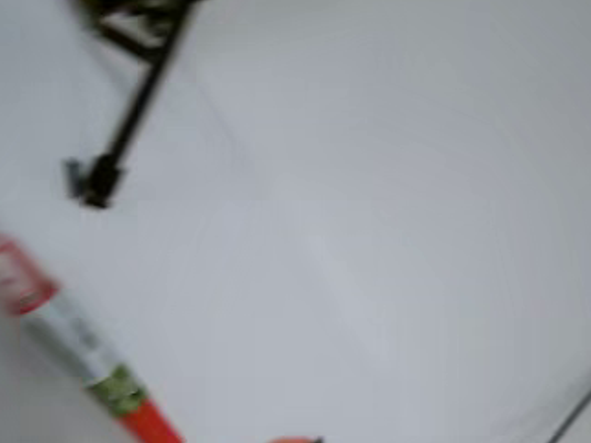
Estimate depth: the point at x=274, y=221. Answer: About 0.464 m
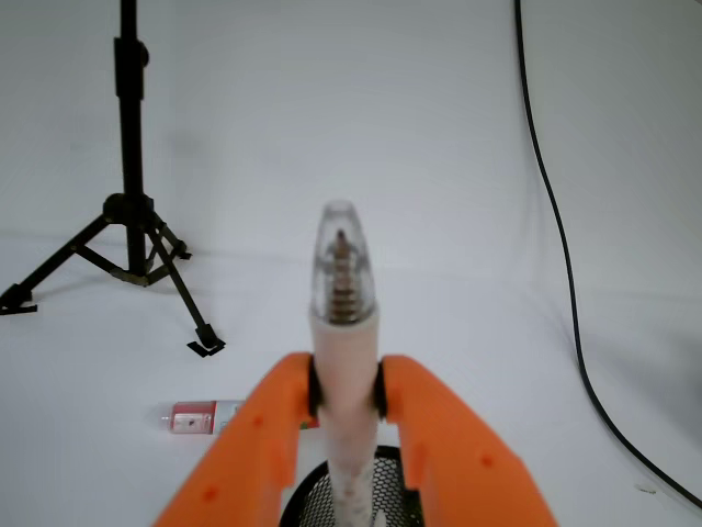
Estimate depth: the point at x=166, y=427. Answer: About 0.256 m
